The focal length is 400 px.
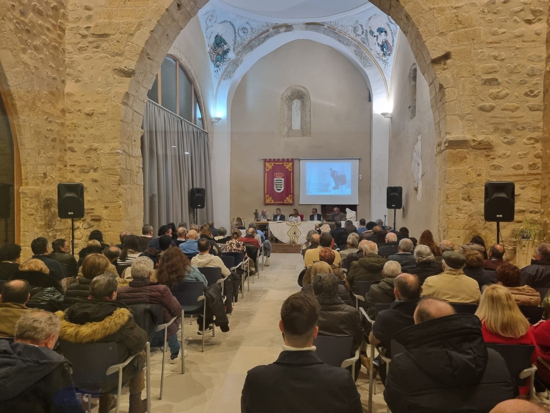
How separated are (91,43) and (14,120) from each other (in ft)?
5.15

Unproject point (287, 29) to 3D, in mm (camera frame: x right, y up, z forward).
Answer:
(422, 5774, 13156)

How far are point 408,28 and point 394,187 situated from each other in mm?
4470

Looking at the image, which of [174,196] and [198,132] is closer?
[174,196]

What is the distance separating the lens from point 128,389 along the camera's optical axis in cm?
305

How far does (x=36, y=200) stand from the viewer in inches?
210

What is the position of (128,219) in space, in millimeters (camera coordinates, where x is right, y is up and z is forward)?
(-2148, -184, 5906)

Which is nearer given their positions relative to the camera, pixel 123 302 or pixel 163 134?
pixel 123 302

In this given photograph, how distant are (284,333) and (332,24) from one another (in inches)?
513

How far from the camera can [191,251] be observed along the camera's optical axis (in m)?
5.37

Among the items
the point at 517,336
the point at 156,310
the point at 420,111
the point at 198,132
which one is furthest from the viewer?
the point at 198,132

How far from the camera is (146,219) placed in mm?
9062

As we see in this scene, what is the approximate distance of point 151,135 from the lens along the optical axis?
9195mm

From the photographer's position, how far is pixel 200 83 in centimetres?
1263

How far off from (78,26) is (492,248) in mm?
6116

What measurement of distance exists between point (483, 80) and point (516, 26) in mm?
779

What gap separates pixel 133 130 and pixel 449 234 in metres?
4.74

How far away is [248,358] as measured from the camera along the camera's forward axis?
3639 millimetres

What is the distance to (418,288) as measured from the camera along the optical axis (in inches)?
95.3

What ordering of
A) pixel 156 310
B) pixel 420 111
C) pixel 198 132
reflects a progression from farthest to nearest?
pixel 198 132, pixel 420 111, pixel 156 310

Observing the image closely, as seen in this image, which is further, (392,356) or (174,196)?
(174,196)

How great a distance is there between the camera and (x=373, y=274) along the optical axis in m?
3.85

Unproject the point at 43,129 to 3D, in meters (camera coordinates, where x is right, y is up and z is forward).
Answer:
(-3.12, 1.03, 5.41)
